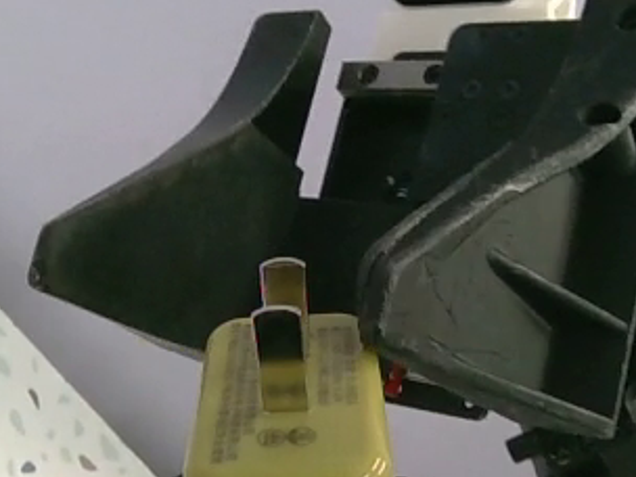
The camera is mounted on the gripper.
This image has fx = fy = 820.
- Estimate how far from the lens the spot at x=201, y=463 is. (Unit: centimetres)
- 10 cm
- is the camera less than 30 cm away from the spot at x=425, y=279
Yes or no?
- yes
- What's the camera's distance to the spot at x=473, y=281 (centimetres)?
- 14 cm
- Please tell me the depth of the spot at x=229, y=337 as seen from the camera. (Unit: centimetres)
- 13 cm
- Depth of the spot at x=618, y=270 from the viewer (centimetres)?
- 17 cm
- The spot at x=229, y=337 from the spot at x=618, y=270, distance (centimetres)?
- 9 cm
